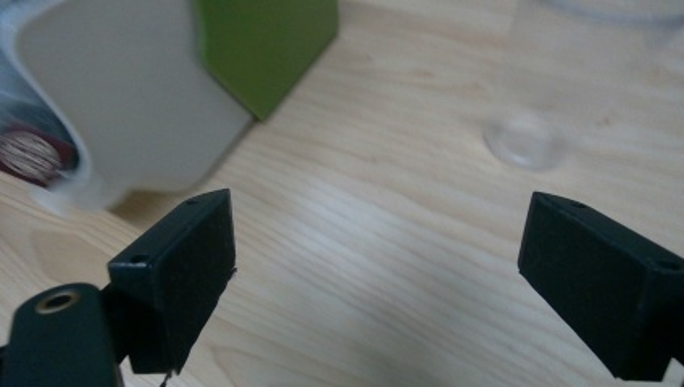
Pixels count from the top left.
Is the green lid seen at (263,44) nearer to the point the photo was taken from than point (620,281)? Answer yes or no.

No.

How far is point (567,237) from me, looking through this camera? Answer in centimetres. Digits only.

7.5

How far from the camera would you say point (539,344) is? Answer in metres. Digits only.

0.147

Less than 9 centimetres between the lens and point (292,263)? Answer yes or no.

No.

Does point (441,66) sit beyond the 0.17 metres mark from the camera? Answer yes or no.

Yes.

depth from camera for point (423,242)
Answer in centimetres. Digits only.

17.8

